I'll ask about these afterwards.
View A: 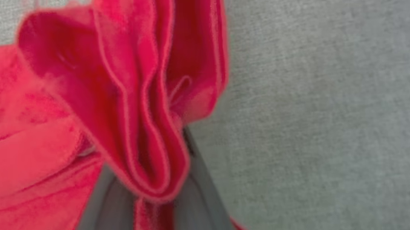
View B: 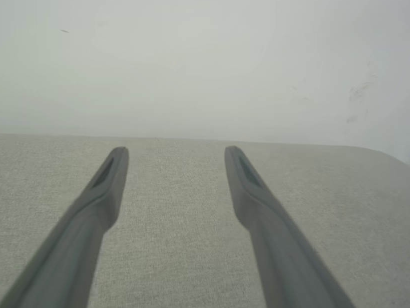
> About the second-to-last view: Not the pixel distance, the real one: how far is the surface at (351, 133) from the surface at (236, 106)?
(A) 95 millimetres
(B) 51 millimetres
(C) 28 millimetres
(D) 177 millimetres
(B) 51 millimetres
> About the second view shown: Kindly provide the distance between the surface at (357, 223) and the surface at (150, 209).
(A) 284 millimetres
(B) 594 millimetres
(A) 284 millimetres
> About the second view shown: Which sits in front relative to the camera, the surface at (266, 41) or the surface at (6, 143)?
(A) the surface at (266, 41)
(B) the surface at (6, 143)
(B) the surface at (6, 143)
